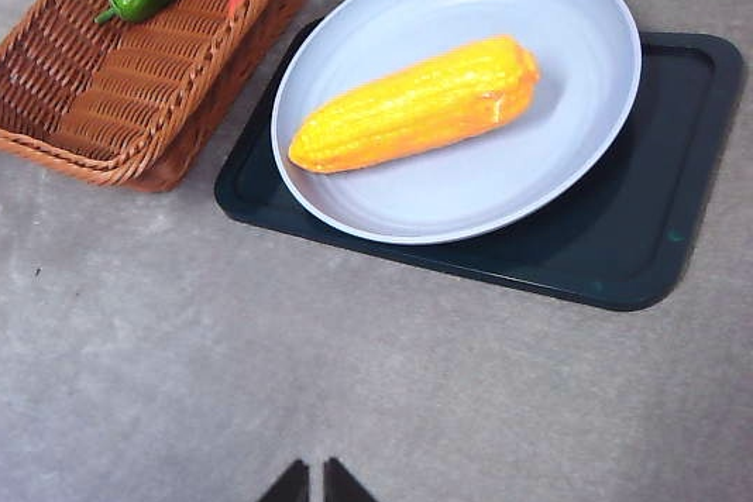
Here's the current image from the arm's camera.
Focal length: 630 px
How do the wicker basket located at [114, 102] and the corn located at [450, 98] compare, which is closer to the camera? the corn
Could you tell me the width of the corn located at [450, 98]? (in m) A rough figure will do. about 0.04 m
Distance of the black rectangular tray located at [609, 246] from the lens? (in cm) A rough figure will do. about 31 cm
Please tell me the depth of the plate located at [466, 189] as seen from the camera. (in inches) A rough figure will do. about 13 in
